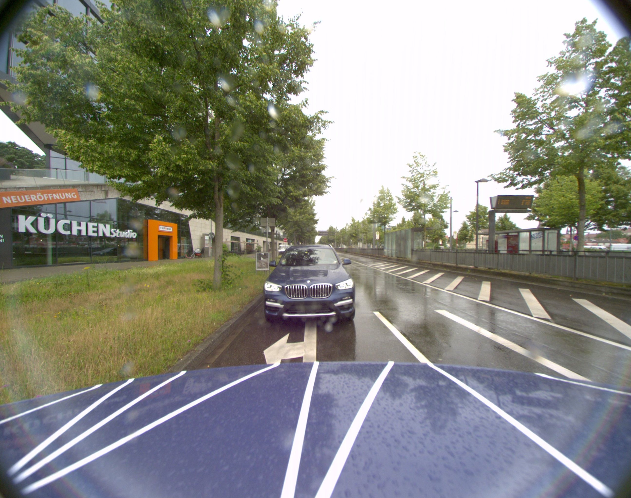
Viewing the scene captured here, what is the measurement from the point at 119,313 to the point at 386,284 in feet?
29.0

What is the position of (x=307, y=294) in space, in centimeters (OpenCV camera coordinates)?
(-16, 74, 384)

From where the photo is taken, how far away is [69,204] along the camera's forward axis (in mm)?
14725

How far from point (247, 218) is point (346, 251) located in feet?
132

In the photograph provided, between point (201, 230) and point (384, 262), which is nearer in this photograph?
point (384, 262)

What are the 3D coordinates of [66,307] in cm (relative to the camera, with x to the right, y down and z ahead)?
(-582, 130, 516)

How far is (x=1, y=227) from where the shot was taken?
1167 centimetres

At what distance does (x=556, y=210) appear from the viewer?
1750cm

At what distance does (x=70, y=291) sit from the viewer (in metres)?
6.76

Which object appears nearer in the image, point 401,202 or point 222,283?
point 222,283

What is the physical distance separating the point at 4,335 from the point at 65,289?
508cm

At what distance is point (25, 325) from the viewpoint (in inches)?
162

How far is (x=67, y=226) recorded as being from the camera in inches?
575

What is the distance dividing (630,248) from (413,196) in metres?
70.4

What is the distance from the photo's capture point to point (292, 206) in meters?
16.3

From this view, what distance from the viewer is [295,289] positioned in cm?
399

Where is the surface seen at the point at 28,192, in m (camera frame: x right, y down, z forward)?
(-16.55, -3.37, 12.70)

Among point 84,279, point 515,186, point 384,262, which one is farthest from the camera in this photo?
point 384,262

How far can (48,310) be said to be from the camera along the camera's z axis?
4.87 metres

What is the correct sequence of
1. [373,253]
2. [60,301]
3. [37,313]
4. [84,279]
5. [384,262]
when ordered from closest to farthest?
[37,313], [60,301], [84,279], [384,262], [373,253]

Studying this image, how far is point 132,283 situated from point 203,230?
26.2 metres

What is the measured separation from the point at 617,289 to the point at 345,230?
168ft

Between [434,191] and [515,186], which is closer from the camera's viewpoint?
[515,186]
